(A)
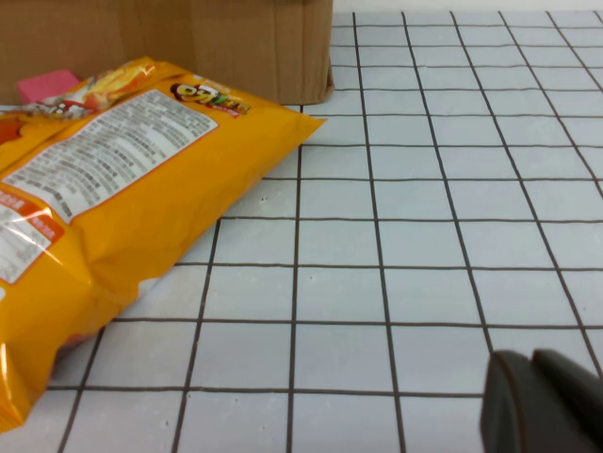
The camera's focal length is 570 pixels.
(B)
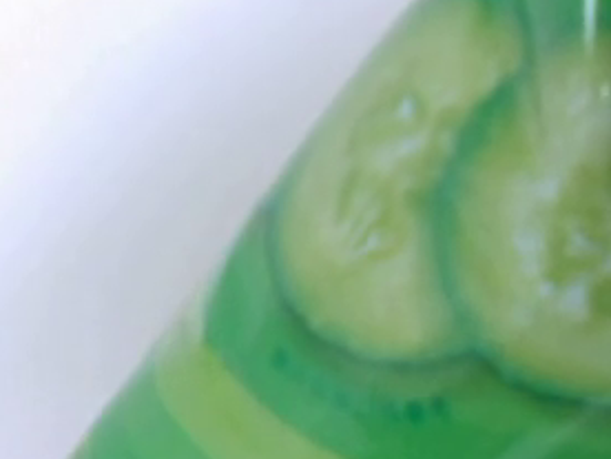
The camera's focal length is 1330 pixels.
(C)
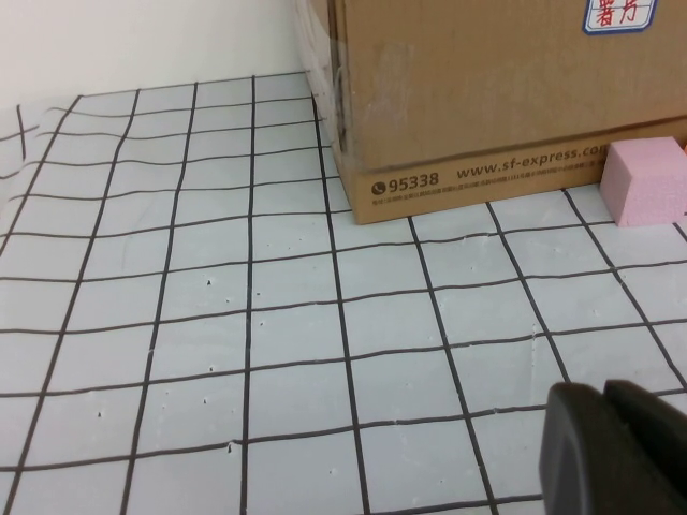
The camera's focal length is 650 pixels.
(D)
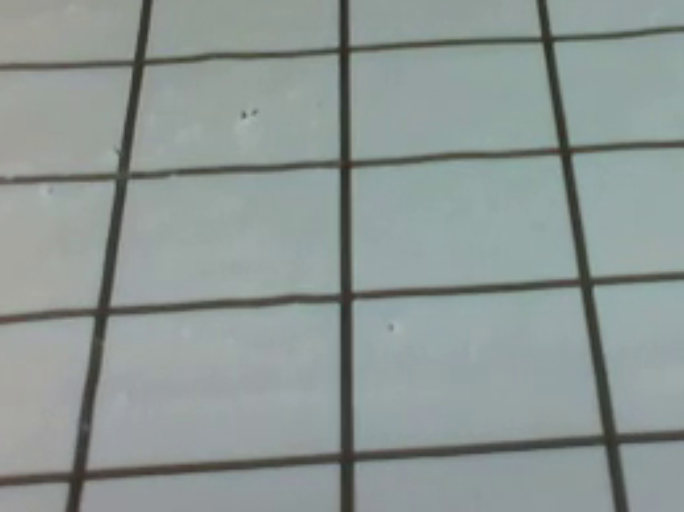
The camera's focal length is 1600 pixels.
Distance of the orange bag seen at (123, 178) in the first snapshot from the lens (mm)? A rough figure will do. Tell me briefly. It's about 258 mm away.
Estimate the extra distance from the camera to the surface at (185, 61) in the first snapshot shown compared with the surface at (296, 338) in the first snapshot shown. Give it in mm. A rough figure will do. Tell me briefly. By about 116 mm.
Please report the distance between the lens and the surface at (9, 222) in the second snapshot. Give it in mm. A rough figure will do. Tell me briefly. Its depth is about 380 mm.
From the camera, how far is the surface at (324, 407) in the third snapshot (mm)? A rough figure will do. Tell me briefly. Around 306 mm.
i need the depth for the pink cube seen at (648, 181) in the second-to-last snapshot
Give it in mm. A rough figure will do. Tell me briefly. I'd say 356 mm.
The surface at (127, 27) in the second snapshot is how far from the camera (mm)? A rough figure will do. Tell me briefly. Looks like 345 mm.
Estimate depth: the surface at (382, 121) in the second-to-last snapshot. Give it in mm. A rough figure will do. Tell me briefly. Close to 344 mm.
